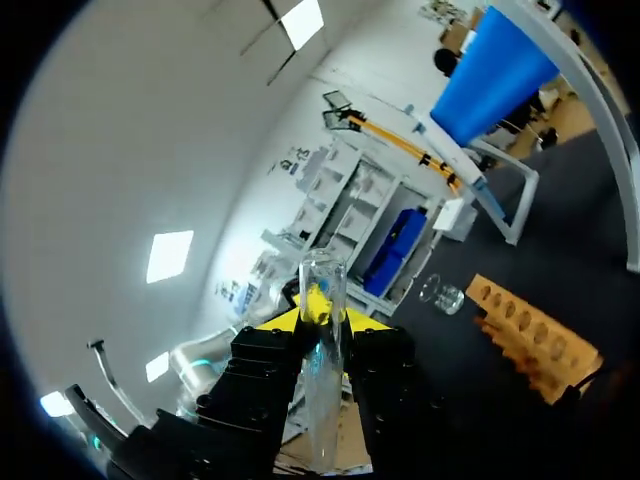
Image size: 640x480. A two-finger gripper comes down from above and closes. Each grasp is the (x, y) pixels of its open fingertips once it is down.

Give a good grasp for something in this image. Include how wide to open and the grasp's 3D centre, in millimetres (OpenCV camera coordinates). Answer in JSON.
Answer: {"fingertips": [[429, 310], [449, 276]], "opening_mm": 83, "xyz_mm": [247, 129, 390]}

